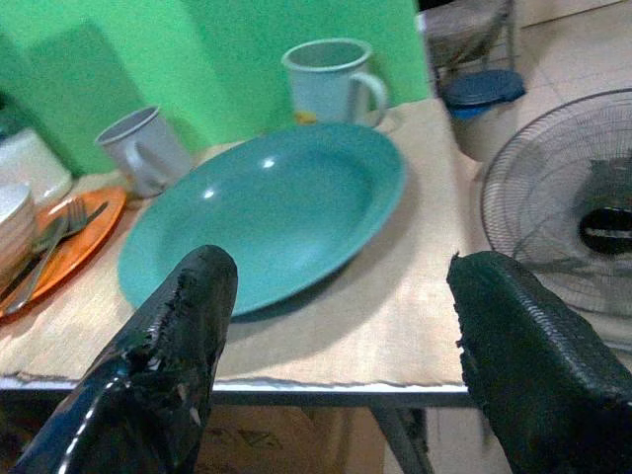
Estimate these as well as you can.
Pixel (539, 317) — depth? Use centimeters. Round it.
Roughly 7cm from the viewpoint.
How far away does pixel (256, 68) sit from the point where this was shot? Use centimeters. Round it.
The camera is 43cm from pixel (256, 68).
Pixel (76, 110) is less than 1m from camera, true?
yes
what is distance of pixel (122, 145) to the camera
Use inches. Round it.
Somewhere near 16in.
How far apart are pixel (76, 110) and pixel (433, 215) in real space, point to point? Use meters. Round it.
0.49m
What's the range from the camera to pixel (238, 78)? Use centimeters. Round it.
Looks like 44cm.
